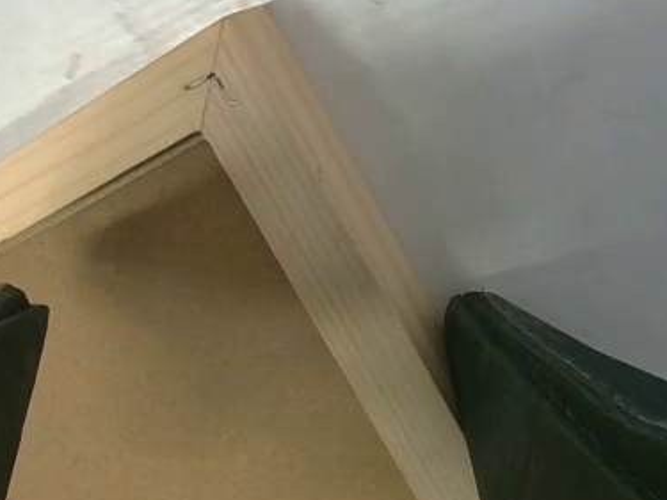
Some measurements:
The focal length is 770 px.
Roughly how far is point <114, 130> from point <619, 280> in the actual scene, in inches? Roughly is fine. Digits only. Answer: 4
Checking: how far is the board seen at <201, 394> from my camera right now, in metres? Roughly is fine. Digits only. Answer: 0.17
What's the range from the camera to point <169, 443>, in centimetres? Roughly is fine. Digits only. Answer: 17
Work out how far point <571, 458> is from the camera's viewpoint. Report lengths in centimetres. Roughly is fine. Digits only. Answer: 10
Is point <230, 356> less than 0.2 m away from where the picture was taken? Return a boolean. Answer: True
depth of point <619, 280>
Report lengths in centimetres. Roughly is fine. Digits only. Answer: 15
